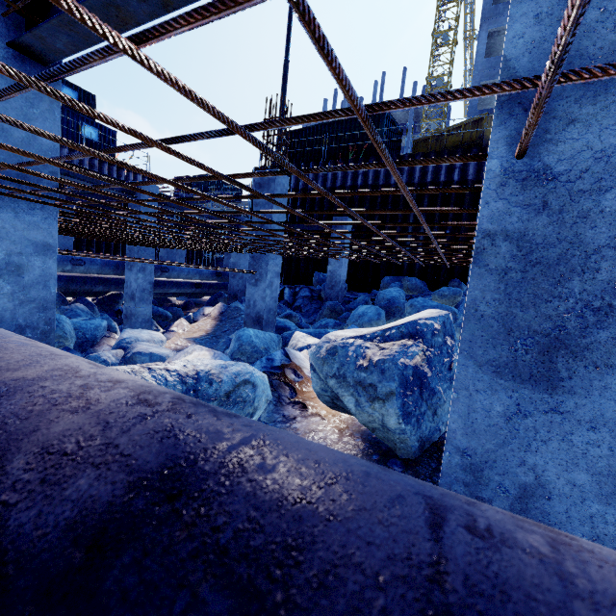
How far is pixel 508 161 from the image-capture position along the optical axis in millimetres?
1119

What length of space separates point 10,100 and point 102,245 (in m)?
17.3

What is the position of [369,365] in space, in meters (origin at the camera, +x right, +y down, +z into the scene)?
(0.38, 0.36, 1.93)

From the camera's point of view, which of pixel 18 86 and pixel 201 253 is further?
pixel 201 253

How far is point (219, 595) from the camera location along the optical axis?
11.6 inches

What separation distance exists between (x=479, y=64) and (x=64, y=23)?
3283 cm

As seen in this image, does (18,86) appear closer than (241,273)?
Yes

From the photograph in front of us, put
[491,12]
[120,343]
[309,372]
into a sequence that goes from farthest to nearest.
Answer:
[491,12]
[120,343]
[309,372]

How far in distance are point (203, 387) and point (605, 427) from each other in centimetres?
144

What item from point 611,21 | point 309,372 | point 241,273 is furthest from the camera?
point 241,273

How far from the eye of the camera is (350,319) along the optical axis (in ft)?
31.9

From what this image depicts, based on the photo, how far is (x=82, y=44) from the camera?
296cm

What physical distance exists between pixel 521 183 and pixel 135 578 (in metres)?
1.43

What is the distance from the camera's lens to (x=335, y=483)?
16.5 inches

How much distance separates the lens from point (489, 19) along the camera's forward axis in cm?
2486

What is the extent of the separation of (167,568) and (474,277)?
4.03ft

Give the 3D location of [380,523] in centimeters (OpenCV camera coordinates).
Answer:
(8, 25, 36)

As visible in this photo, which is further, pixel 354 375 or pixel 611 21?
pixel 354 375

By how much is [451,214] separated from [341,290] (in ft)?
17.8

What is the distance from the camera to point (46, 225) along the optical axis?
11.7 feet

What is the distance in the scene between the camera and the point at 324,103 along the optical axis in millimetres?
57062

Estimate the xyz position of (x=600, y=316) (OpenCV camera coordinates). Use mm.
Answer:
(968, 27, 1021)

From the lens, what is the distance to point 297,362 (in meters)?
3.59
